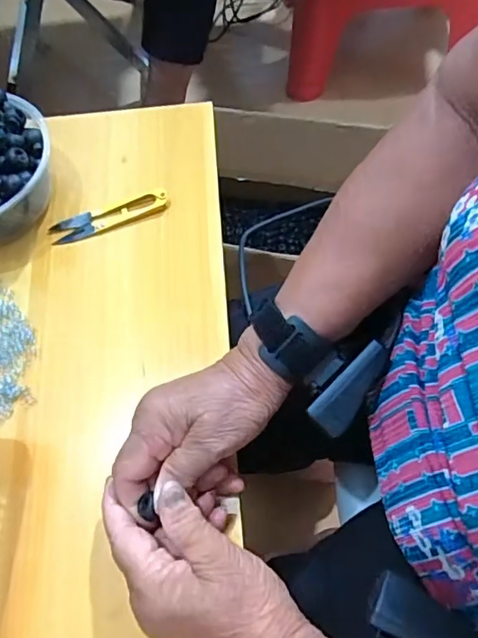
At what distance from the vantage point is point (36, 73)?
1.170 meters

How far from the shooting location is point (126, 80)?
4.080ft

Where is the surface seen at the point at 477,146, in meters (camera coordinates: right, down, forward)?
(0.137, -0.098, 0.296)

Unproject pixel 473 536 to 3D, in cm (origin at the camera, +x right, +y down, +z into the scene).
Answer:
(11.7, 10.8, 25.3)

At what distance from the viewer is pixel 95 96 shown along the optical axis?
1.233m

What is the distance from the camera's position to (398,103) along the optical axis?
1154 mm

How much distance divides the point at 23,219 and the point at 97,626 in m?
0.325

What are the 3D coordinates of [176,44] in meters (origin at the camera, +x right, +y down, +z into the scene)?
(-0.109, -0.483, 0.932)

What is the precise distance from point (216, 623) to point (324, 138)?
0.780m

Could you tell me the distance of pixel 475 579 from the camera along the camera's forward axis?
11.13 inches

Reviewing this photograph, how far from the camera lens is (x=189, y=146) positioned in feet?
1.654

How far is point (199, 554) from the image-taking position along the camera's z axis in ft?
0.947

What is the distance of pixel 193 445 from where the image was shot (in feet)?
1.027

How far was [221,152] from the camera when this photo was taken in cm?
90.3

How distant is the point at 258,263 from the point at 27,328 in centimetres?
37.6
